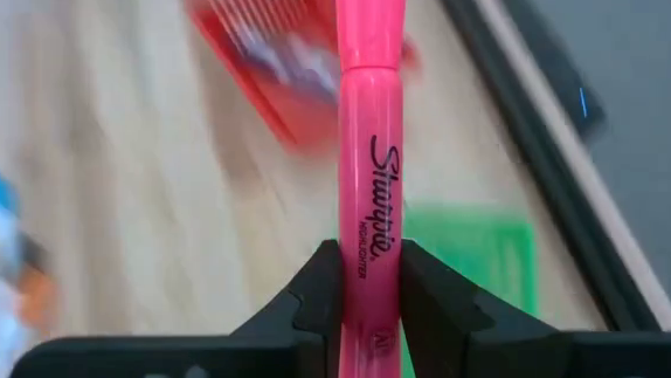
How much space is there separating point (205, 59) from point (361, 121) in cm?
29.1

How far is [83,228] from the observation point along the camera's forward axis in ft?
0.993

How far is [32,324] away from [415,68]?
1.190 feet

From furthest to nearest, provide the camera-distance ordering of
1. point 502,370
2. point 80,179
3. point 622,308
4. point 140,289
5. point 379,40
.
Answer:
point 80,179 > point 140,289 > point 622,308 > point 379,40 > point 502,370

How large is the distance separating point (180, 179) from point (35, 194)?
0.419ft

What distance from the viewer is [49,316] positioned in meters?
0.286

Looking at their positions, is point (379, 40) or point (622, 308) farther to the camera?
point (622, 308)

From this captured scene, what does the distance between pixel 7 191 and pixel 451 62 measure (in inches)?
15.37

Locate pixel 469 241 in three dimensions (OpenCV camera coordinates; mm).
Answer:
(92, 36, 261)

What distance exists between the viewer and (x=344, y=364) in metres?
0.093

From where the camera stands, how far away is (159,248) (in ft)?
0.960

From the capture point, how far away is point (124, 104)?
1.083 ft

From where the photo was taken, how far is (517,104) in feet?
0.925

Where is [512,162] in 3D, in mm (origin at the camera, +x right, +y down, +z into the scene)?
(134, -20, 287)

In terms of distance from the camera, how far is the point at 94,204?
30.7 centimetres

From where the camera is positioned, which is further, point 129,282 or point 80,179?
point 80,179

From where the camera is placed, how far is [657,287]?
0.248 metres

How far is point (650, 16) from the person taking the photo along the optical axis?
897mm

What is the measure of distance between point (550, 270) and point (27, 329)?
388 mm

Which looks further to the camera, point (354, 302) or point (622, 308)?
point (622, 308)

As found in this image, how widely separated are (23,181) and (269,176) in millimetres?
215

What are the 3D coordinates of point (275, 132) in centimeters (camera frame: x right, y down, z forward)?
(-4.9, -4.6, 30.8)

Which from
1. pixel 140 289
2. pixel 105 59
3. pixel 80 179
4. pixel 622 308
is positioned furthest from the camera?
pixel 105 59
